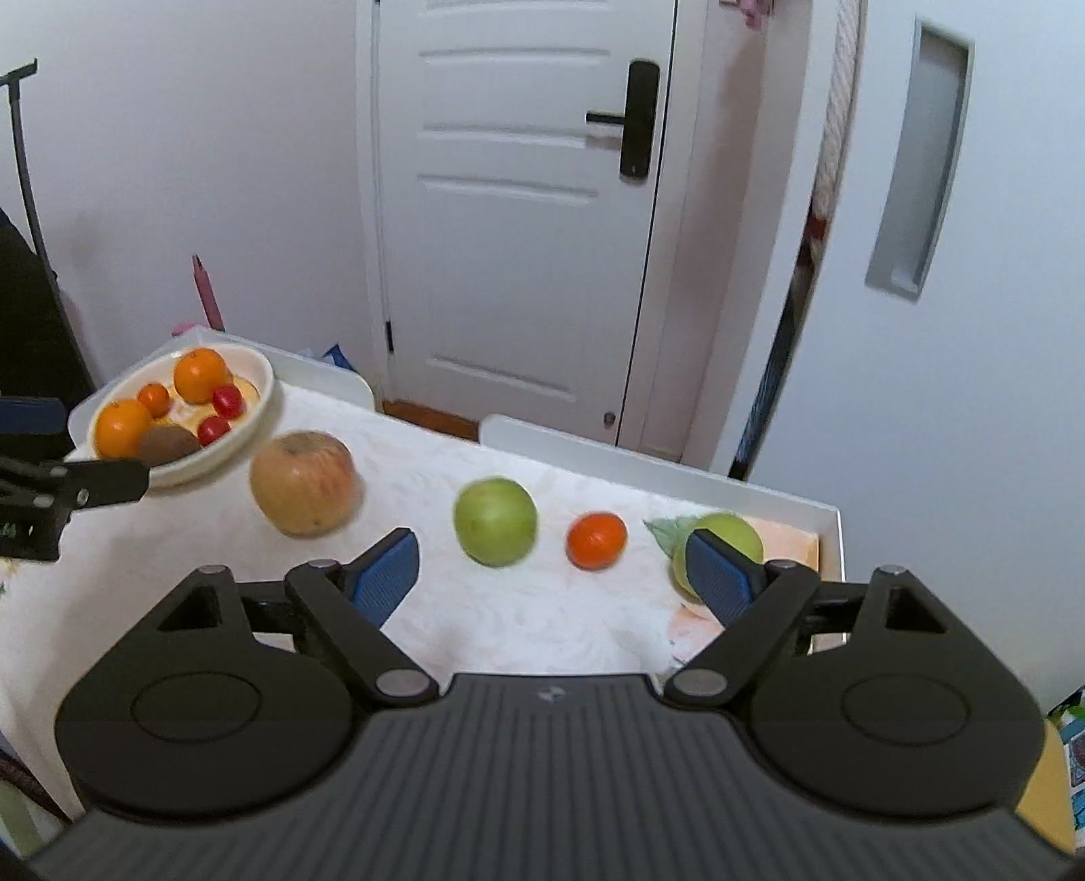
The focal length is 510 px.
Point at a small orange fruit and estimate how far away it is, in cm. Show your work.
Pixel: (597, 539)
Edge pixels: (565, 542), (627, 542)
Apparent span = 627 − 565 = 62 px
Physical span ≈ 3.9 cm
Depth = focal length × physical span / apparent span = 510 × 3.9 / 62 = 32.1 cm
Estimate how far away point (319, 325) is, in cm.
131.3
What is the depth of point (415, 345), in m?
1.548
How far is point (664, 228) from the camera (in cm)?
107.6
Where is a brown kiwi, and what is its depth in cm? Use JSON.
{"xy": [169, 442], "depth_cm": 31.3}
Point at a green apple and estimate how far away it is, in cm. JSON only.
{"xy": [495, 521], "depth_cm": 29.6}
